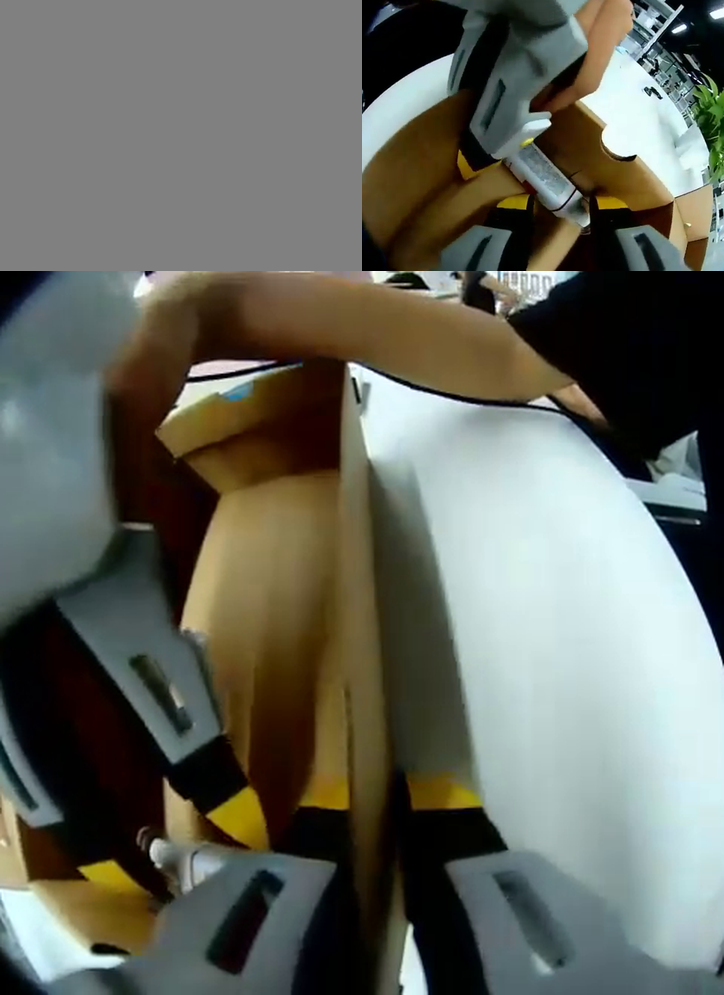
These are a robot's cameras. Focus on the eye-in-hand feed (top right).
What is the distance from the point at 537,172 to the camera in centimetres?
11.5

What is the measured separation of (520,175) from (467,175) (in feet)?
0.15

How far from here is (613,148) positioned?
0.673ft

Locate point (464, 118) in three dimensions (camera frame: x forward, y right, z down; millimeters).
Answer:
(70, -45, -9)

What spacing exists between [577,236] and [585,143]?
0.345ft

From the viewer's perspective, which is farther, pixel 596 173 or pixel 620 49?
pixel 620 49

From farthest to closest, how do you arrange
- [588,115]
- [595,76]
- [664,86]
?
[664,86], [588,115], [595,76]

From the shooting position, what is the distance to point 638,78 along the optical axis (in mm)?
569

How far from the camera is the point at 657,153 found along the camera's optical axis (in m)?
0.26

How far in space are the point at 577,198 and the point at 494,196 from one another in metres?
0.08

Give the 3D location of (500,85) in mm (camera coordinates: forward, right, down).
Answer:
(51, -17, -20)

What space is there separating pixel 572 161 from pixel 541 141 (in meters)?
0.03

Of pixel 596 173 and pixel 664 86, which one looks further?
pixel 664 86

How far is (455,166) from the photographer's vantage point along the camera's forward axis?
0.10 metres

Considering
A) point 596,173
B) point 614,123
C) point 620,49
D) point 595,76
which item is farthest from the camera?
point 620,49

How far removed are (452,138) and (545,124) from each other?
5.6cm

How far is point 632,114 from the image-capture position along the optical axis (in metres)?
0.30

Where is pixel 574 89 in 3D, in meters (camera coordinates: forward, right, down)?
(0.061, 0.014, -0.021)

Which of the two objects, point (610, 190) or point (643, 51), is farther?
point (643, 51)

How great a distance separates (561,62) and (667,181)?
377 mm

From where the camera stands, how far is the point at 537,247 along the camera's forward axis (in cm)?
10.1

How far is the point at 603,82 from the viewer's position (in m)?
0.33

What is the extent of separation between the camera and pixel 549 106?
0.07m
